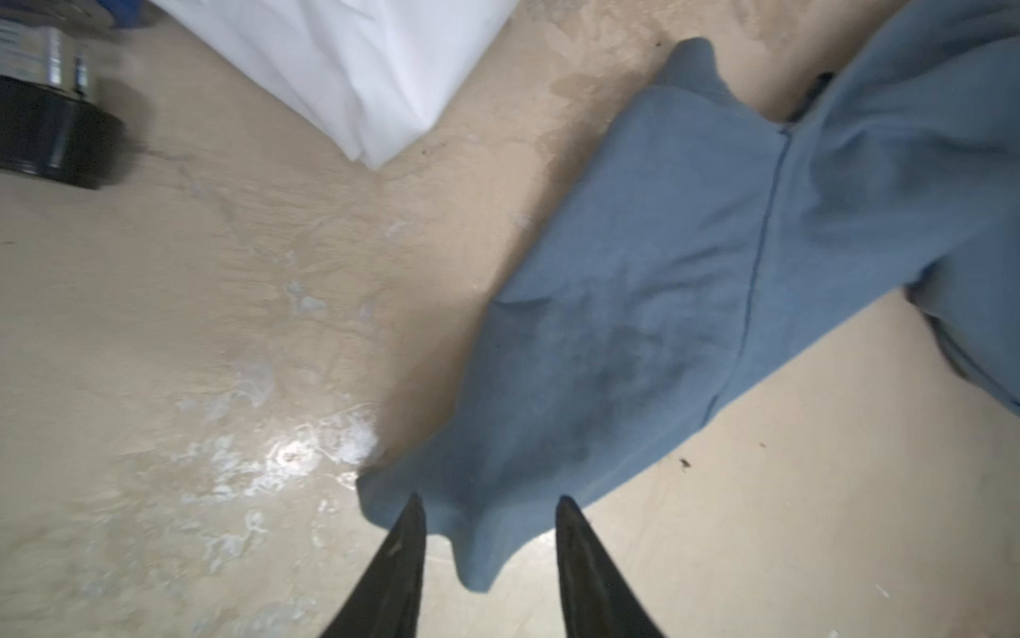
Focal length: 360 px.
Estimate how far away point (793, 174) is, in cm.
17.6
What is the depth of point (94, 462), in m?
0.13
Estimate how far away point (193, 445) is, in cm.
14.0
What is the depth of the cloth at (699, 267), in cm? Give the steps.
Real size ~ 14.5 cm
Edges: (606, 134), (771, 371)
Size in pixels = sqrt((771 - 606)**2 + (371 - 134)**2) = 289 px
Distance from the camera = focal length * real size / size in pixels = 360 * 14.5 / 289 = 18.1 cm
